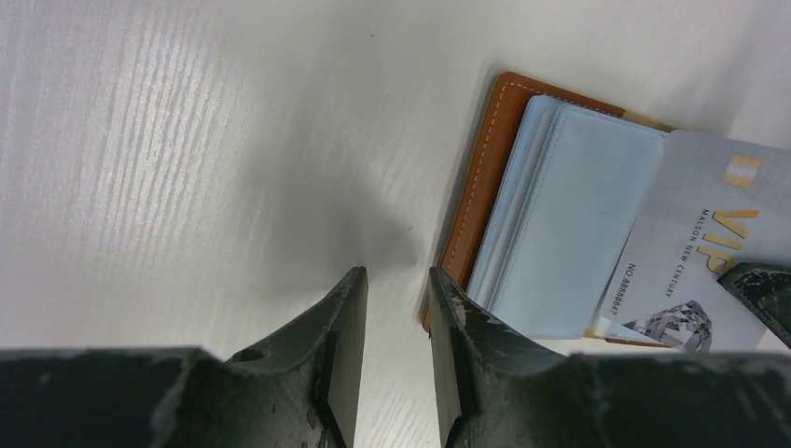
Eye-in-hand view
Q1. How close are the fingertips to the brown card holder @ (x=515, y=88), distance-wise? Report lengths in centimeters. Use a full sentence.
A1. The brown card holder sits 7.9 centimetres from the gripper's fingertips.

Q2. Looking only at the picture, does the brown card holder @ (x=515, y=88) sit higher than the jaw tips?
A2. Yes.

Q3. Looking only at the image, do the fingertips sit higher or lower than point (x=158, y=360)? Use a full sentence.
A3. The fingertips are higher in the image.

